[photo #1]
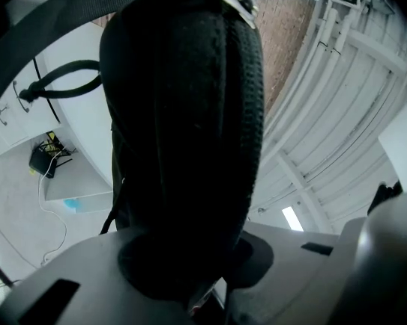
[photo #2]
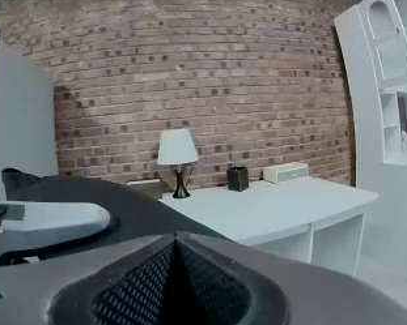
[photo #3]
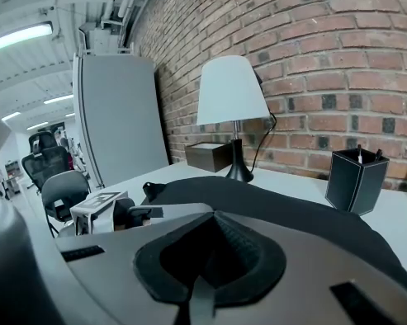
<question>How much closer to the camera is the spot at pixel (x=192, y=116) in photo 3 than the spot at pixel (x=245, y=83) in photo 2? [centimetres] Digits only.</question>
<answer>51.1</answer>
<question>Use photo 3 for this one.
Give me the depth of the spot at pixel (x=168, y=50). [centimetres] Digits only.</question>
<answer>67.4</answer>
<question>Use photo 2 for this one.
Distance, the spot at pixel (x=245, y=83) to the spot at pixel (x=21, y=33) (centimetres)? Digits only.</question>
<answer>158.2</answer>
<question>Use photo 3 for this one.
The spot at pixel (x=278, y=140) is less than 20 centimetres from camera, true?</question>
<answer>No</answer>
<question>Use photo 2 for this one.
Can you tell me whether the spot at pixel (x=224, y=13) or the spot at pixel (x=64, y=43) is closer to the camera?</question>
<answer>spot at pixel (x=64, y=43)</answer>
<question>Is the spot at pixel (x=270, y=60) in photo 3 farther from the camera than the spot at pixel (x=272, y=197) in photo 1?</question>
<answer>No</answer>
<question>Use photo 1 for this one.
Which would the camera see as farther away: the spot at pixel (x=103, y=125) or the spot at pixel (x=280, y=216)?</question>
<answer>spot at pixel (x=280, y=216)</answer>
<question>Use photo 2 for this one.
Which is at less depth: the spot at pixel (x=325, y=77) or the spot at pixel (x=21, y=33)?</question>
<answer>spot at pixel (x=21, y=33)</answer>
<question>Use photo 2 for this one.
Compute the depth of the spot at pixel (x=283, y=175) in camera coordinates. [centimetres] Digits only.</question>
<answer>114.7</answer>
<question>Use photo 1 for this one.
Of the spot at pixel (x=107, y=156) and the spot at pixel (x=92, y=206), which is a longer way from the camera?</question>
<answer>spot at pixel (x=92, y=206)</answer>
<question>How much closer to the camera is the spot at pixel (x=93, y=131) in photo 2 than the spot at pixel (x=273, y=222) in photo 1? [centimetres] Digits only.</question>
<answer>77.9</answer>
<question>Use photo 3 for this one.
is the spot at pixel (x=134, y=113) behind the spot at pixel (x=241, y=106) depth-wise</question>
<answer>Yes</answer>
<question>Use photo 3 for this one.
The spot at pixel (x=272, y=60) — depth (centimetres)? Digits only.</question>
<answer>28.9</answer>
